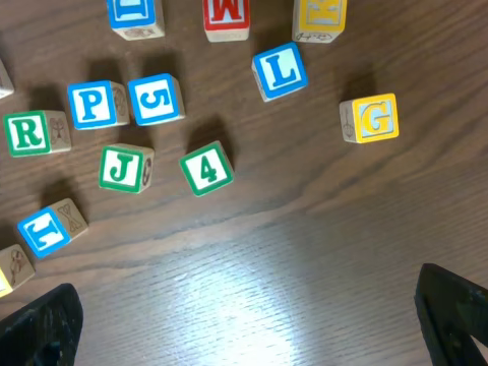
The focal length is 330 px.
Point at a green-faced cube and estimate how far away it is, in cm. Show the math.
Position in the image: (36, 127)
Edges: (34, 110), (40, 154)
Span in the image = sqrt((40 - 34)^2 + (154 - 110)^2) = 44 px
Real span: about 3.0 cm
Distance = focal length * real span / span in the image = 330 * 3.0 / 44 = 22.5 cm
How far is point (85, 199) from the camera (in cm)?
26.6
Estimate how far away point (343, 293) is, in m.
0.280
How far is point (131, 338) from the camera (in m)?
0.287
